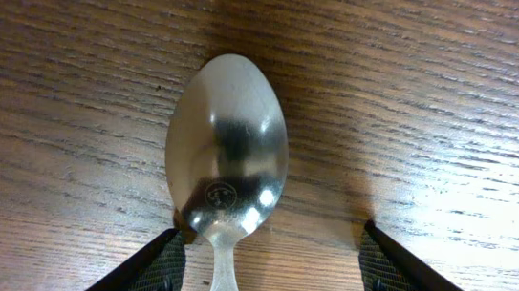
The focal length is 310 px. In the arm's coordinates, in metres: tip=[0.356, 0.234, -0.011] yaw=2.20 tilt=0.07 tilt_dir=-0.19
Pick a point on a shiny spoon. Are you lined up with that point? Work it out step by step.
Shiny spoon: at (227, 141)
Where the gripper would land: (271, 238)
Offset right in the image ≈ -0.009 m
Offset up in the image ≈ 0.041 m
Image right, in the arm's axes = (cos(yaw), sin(yaw)) = (cos(2.20), sin(2.20)) = (-0.589, 0.808)
Image up, in the arm's axes = (-sin(yaw), cos(yaw)) = (-0.808, -0.589)
Move = offset right × image right + offset up × image up = -0.009 × (-0.589, 0.808) + 0.041 × (-0.808, -0.589) = (-0.028, -0.031) m
New position = tip + move = (0.356, 0.234) + (-0.028, -0.031) = (0.328, 0.203) m
Distance to move = √((-0.028)² + (-0.031)²) = 0.042 m
Lined up (within 0.02 m)? 0.042 ≥ 0.02, so no
